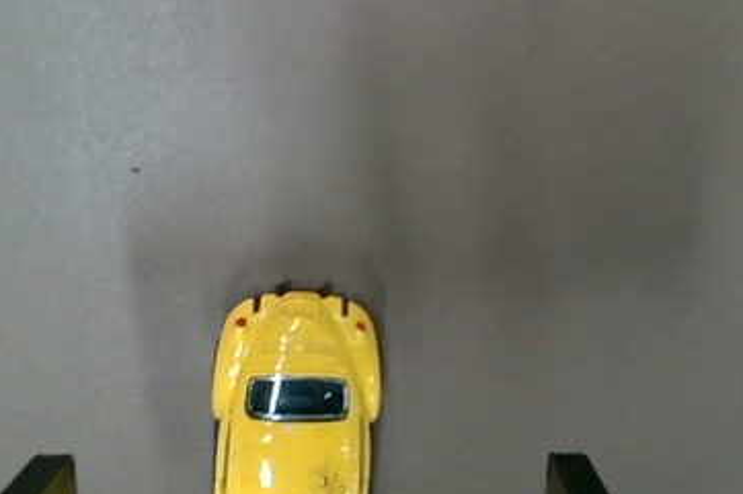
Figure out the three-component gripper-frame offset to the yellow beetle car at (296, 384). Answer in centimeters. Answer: left by 0.6, then up by 0.7, then forward by 3.1
